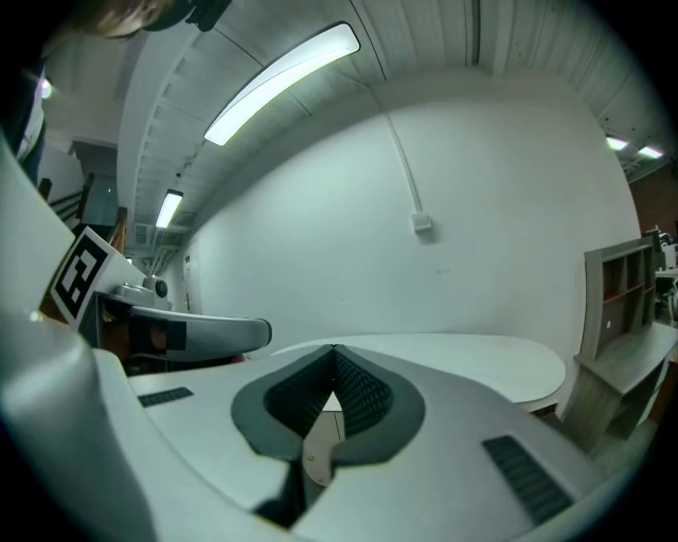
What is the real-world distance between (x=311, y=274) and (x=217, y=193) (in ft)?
6.78

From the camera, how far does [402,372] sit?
65 mm

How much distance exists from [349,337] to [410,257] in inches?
24.07

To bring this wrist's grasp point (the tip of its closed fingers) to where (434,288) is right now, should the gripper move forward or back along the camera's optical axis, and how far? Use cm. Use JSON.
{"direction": "forward", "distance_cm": 69.5}

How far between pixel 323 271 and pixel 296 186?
2.455 feet

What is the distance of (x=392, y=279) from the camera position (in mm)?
903

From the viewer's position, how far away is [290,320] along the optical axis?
1.21m

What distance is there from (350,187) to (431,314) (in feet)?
3.10

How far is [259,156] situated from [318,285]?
1.62 m

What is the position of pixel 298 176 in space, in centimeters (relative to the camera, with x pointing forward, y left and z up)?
(120.9, 33.4, 77.5)

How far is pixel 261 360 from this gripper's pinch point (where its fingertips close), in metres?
0.05

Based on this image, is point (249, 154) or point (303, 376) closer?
point (303, 376)

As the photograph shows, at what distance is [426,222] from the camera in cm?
79.3

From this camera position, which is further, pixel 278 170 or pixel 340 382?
pixel 278 170

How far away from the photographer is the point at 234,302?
5.167ft

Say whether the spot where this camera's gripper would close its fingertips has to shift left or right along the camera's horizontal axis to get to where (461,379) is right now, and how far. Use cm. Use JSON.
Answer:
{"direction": "right", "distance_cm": 6.1}

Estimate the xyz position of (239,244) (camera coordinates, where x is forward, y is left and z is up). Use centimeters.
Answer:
(153.4, 103.8, 26.6)

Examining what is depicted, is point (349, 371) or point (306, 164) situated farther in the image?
point (306, 164)

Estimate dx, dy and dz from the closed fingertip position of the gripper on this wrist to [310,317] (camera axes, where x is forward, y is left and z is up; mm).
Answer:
(1026, 192, -296)

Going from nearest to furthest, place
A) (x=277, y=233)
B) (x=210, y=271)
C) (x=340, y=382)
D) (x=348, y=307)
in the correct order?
(x=340, y=382) → (x=348, y=307) → (x=277, y=233) → (x=210, y=271)

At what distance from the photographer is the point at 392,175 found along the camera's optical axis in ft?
2.96

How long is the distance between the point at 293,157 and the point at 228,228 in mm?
1124

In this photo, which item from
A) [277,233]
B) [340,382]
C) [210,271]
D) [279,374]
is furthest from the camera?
[210,271]

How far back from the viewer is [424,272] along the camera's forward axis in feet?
2.72

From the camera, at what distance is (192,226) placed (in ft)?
7.60

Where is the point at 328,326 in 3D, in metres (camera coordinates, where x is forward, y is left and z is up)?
(1.069, 0.064, -0.397)

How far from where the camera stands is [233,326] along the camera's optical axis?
0.324ft
